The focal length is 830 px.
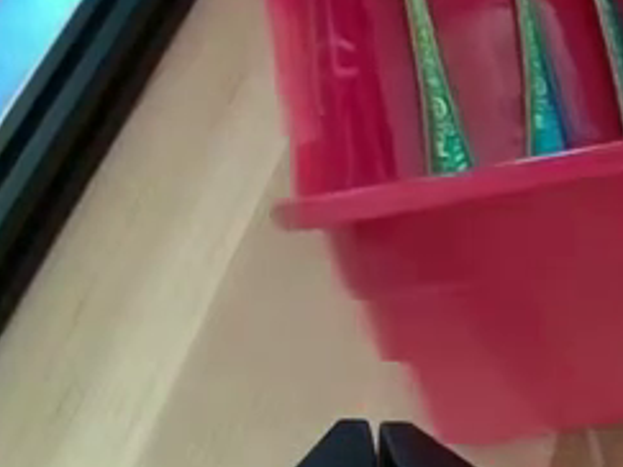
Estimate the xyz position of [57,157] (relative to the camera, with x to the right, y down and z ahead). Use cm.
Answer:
(-6.9, -2.0, 22.6)

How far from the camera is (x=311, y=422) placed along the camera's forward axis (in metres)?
0.18

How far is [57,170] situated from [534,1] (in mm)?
140

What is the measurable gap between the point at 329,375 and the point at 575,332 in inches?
2.99

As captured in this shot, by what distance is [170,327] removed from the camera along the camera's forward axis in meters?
0.21

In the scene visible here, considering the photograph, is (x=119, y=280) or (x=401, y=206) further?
(x=119, y=280)

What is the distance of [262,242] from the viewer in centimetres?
21.6

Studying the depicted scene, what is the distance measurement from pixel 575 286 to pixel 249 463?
9.5cm

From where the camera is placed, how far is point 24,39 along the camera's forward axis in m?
1.94

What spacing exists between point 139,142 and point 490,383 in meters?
0.14

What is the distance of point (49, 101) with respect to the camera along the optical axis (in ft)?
0.78

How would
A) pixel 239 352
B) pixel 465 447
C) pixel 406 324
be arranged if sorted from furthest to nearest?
pixel 239 352 > pixel 465 447 > pixel 406 324

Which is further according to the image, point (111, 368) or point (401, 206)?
point (111, 368)

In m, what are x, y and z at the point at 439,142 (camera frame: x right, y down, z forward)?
(0.032, -0.023, 0.215)

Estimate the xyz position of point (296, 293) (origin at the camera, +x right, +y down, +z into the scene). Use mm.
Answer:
(-4, 15, 206)

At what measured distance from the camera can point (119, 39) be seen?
0.802ft

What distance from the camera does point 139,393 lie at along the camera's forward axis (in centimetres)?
19.7

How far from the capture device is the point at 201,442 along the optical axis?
0.19 metres

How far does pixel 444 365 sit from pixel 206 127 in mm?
134

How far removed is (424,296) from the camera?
0.11 metres

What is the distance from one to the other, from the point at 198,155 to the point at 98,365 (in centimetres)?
6.8

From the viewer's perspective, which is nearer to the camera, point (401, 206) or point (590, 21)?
point (401, 206)

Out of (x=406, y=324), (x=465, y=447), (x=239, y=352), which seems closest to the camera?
(x=406, y=324)
